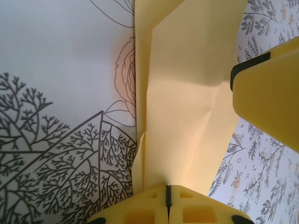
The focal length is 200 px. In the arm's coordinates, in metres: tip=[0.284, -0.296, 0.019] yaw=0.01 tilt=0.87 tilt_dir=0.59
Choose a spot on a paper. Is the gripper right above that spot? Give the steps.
Paper: pixel (183, 116)
Spot straight below the gripper: (160, 191)
Gap right in the picture ≈ 0.010 m
Gap up in the picture ≈ 0.037 m
Picture right, in the arm's axes = (cos(yaw), sin(yaw)) = (cos(0.01), sin(0.01)) = (1.000, 0.010)
Picture up, in the arm's axes = (-sin(yaw), cos(yaw)) = (-0.010, 1.000)
Move = gap right × picture right + gap up × picture up = 0.010 × (1.000, 0.010) + 0.037 × (-0.010, 1.000) = (0.010, 0.037) m
Goal = tip + move = (0.284, -0.296) + (0.010, 0.037) = (0.294, -0.259) m
Length of the move = √(0.010² + 0.037²) = 0.038 m
Lined up (within 0.02 m)? 0.038 ≥ 0.02, so no
